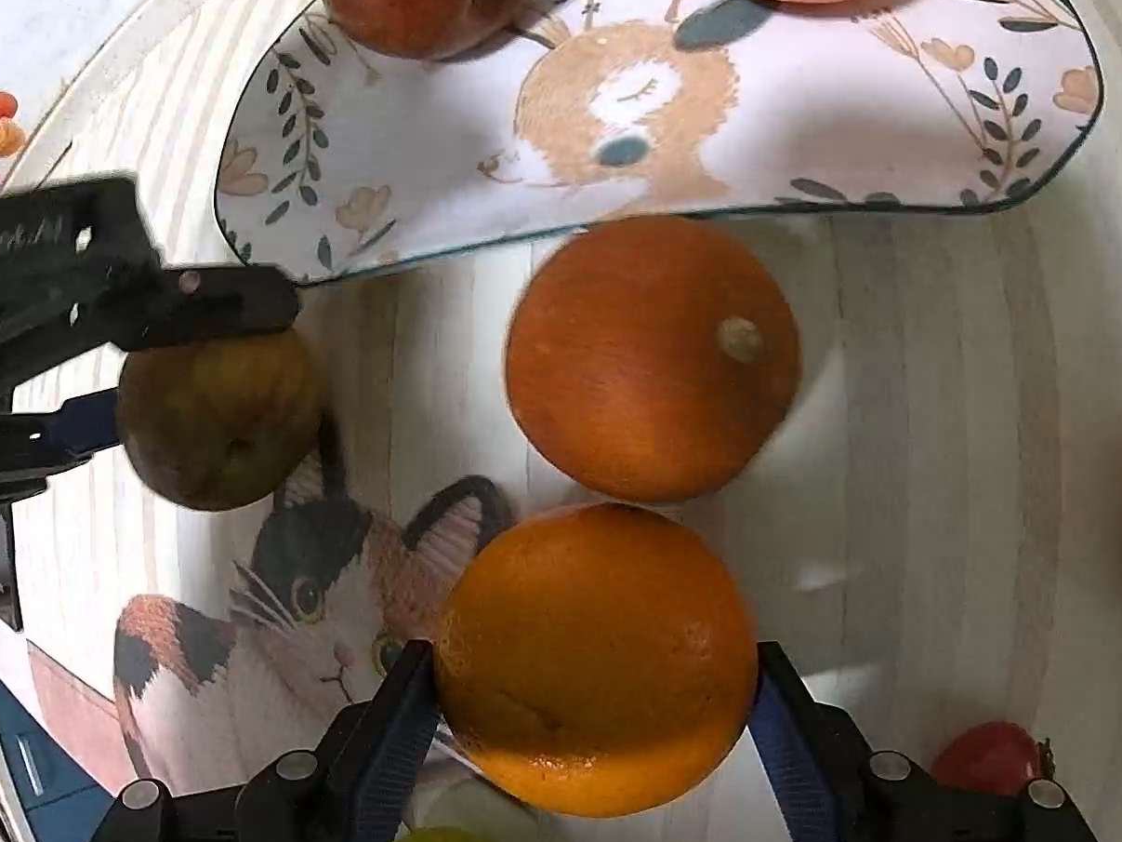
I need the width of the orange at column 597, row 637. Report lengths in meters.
I'd put it at 0.058 m.
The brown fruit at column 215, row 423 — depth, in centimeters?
Its depth is about 12.0 cm.
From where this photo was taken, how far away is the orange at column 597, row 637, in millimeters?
About 89 mm.
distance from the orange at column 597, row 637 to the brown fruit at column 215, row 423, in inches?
Approximately 4.2 in.
